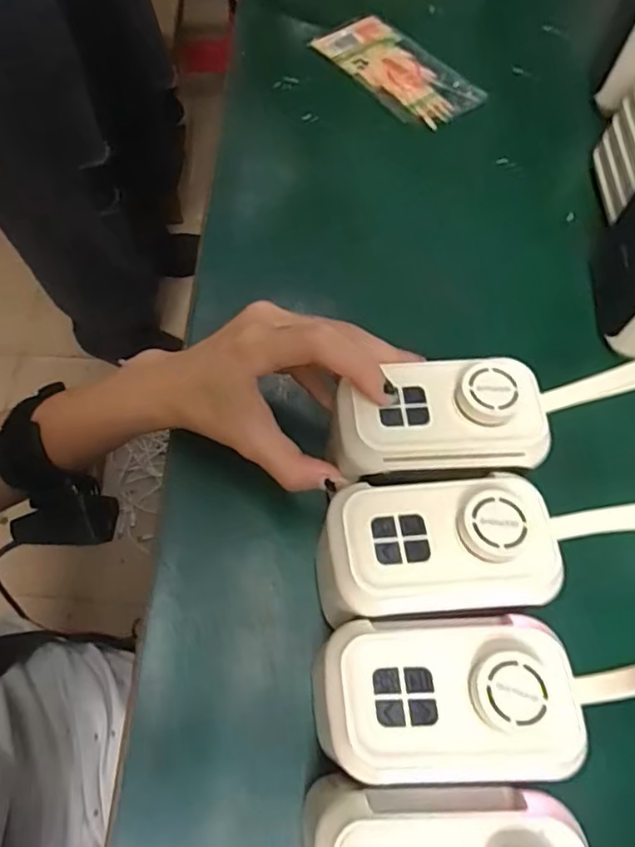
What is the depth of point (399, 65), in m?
0.48
